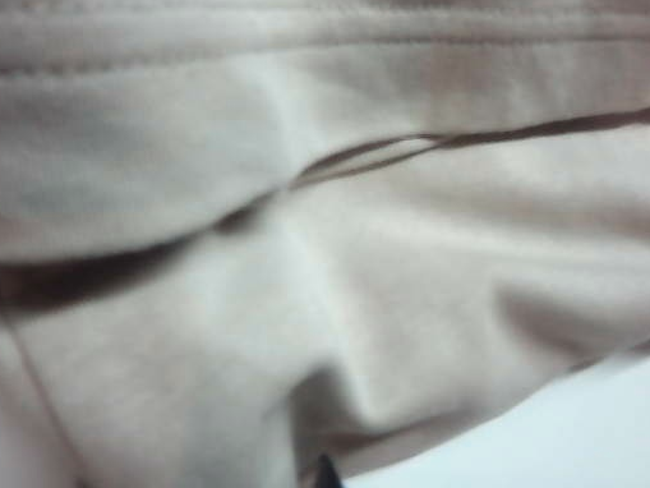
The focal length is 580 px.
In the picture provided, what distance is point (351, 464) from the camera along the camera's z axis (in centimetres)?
11.7

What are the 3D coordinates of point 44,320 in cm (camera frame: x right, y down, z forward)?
(-4.1, 1.1, 8.5)

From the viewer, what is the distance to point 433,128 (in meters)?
0.122

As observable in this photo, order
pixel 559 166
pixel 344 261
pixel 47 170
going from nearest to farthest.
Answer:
pixel 47 170 → pixel 344 261 → pixel 559 166

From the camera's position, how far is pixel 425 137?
12.4cm

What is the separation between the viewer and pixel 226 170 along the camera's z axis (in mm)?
88

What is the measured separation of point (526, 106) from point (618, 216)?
39 millimetres

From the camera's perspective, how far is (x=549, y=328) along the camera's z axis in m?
0.133

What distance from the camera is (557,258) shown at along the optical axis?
0.446 ft

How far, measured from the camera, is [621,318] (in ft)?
0.450

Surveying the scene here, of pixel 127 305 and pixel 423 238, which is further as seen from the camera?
pixel 423 238

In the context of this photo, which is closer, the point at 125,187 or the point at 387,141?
the point at 125,187

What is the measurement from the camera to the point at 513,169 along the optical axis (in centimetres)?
13.2

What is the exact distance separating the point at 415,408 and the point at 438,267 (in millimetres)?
29

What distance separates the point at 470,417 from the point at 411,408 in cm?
1.9

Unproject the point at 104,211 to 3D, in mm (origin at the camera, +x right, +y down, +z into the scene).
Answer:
(-31, -5, 80)

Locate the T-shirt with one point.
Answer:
(281, 44)

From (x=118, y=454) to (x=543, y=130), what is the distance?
0.375ft
